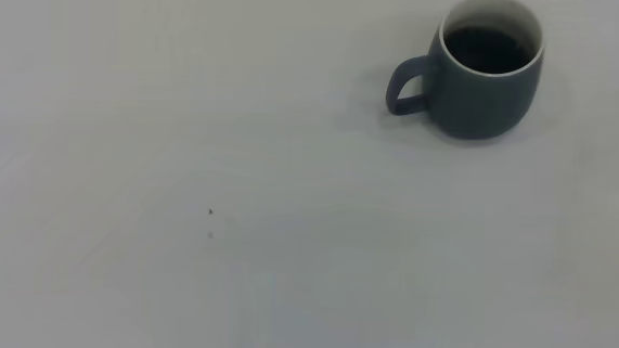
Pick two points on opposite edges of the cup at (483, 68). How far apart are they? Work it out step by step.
Physical size ~ 8.9 cm
Opposite edges: (430, 48), (536, 88)
Size in the image = sqrt((536 - 430)**2 + (88 - 48)**2) = 113 px
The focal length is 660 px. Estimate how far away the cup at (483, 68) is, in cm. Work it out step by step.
Distance = focal length * physical size / size in the image = 660 * 8.9 / 113 = 52.0 cm
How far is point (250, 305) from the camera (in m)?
0.51
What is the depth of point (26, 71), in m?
0.60
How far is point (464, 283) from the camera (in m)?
0.52
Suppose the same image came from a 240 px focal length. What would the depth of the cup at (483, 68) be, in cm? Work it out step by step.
Distance = focal length * physical size / size in the image = 240 * 8.9 / 113 = 18.9 cm
